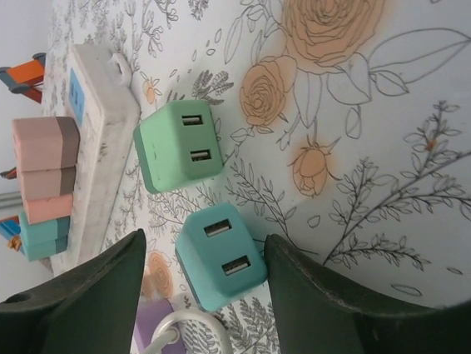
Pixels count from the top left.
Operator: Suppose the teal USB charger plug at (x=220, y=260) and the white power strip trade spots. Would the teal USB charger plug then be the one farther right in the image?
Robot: no
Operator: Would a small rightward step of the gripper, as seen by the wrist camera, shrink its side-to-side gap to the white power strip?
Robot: no
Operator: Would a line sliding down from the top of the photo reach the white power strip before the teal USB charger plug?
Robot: yes
